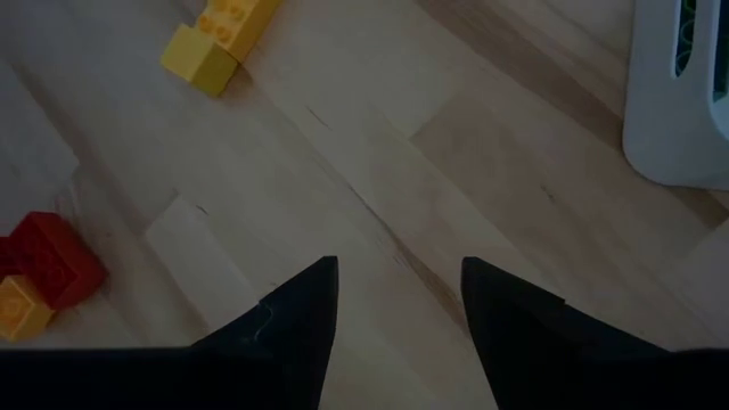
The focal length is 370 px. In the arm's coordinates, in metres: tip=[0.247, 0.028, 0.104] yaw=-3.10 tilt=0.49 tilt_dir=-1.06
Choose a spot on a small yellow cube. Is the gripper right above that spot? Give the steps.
Small yellow cube: pixel (26, 313)
Where the gripper would land: (430, 251)
Gap right in the picture ≈ -0.266 m
Gap up in the picture ≈ -0.043 m
Picture right, in the arm's axes = (cos(yaw), sin(yaw)) = (cos(-3.10), sin(-3.10)) = (-0.999, -0.042)
Picture up, in the arm's axes = (-sin(yaw), cos(yaw)) = (0.042, -0.999)
Move = gap right * picture right + gap up * picture up = -0.266 * (-0.999, -0.042) + (-0.043) * (0.042, -0.999) = (0.264, 0.054) m
New position = tip + move = (0.247, 0.028) + (0.264, 0.054) = (0.511, 0.082) m
Distance to move = sqrt(0.264^2 + 0.054^2) = 0.269 m
Lined up (within 0.02 m)? 0.269 >= 0.02, so no
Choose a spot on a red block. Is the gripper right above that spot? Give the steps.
Red block: pixel (59, 263)
Where the gripper would land: (430, 251)
Gap right in the picture ≈ -0.242 m
Gap up in the picture ≈ -0.010 m
Picture right, in the arm's axes = (cos(yaw), sin(yaw)) = (cos(-3.10), sin(-3.10)) = (-0.999, -0.042)
Picture up, in the arm's axes = (-sin(yaw), cos(yaw)) = (0.042, -0.999)
Move = gap right * picture right + gap up * picture up = -0.242 * (-0.999, -0.042) + (-0.010) * (0.042, -0.999) = (0.241, 0.020) m
New position = tip + move = (0.247, 0.028) + (0.241, 0.020) = (0.488, 0.048) m
Distance to move = sqrt(0.241^2 + 0.020^2) = 0.242 m
Lined up (within 0.02 m)? 0.242 >= 0.02, so no
